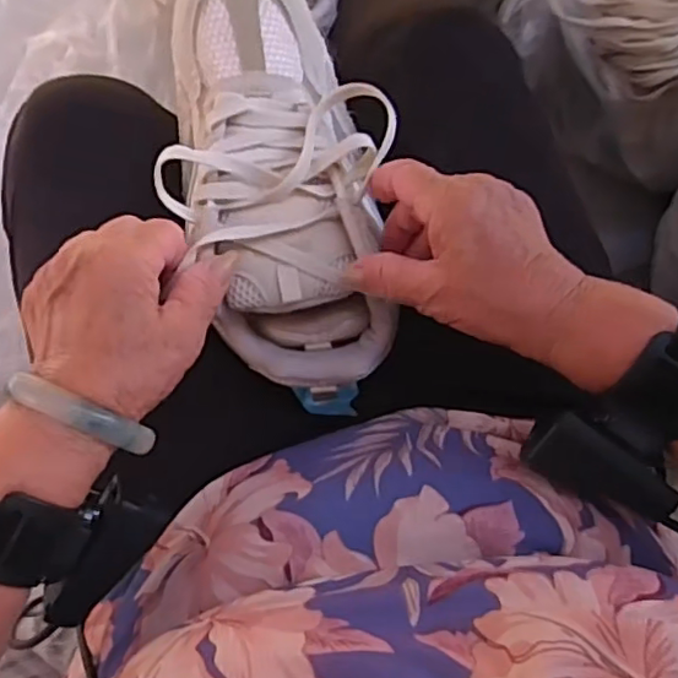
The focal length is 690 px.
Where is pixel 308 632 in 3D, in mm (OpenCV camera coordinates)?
(-11, 101, 226)

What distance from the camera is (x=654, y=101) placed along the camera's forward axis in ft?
1.896

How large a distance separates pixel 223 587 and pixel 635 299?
0.224 metres

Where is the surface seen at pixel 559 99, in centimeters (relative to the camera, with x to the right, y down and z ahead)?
(21.4, -22.5, 69.2)

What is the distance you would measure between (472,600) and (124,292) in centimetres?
19.3

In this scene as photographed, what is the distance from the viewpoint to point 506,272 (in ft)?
1.023

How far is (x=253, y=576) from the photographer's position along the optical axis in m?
0.304

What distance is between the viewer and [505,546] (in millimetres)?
292

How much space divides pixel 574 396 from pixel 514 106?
24.2 cm

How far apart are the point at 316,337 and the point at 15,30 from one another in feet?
1.660

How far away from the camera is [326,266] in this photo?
1.232 ft

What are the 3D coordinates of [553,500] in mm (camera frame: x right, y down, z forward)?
(103, 78, 317)

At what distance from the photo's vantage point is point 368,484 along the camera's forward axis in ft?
1.056

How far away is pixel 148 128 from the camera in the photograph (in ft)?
1.472

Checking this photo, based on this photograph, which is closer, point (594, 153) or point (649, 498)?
point (649, 498)

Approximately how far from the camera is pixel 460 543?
29.4 cm

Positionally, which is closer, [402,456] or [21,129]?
[402,456]

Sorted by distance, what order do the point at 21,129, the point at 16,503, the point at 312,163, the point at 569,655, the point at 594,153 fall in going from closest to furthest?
the point at 569,655
the point at 16,503
the point at 312,163
the point at 21,129
the point at 594,153

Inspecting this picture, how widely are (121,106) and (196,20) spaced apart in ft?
0.259

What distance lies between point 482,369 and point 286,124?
261mm

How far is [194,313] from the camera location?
12.70 inches

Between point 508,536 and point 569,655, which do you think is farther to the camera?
point 508,536

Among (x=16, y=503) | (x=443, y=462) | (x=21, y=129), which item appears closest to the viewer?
(x=16, y=503)
